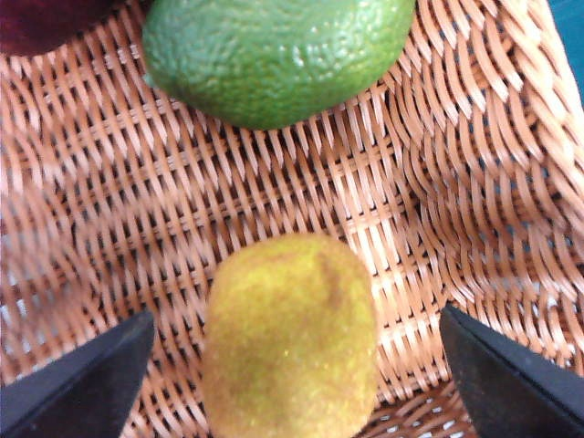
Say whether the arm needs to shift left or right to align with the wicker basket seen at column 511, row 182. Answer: right
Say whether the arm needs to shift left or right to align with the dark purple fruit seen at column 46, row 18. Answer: left
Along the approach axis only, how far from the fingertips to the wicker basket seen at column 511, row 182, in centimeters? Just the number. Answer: 1.5
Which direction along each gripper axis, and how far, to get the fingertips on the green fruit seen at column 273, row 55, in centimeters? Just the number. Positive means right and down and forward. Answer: -0.8, -7.3, 1.6
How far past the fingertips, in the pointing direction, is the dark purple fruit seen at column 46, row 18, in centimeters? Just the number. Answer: 3.3
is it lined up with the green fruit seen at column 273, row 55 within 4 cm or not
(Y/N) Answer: N
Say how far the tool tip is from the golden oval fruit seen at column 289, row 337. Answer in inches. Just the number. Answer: 0.5
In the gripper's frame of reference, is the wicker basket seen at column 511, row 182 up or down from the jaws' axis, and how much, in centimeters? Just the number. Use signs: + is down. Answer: -3.8
